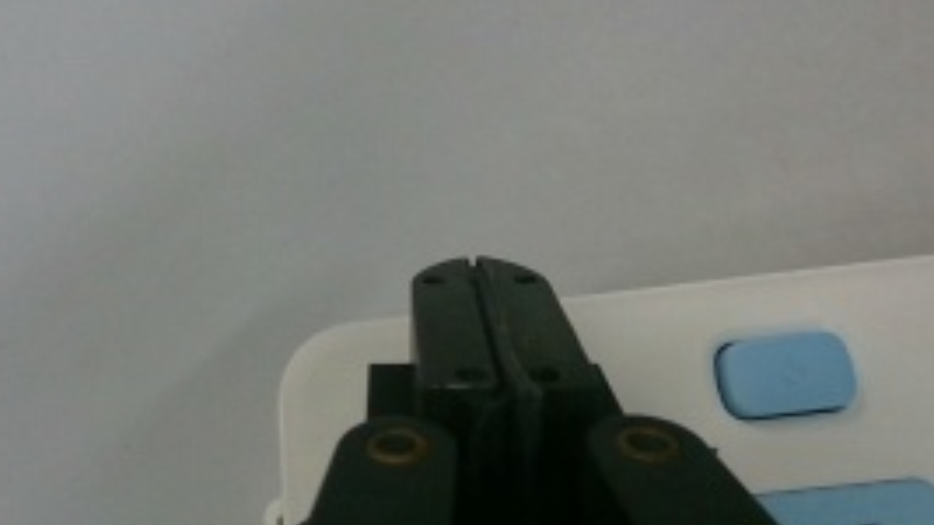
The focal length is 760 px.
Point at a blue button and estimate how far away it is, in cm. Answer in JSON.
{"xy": [785, 376], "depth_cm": 11.1}
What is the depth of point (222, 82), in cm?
17.0
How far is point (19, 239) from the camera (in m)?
0.162
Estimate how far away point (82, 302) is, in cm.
15.7
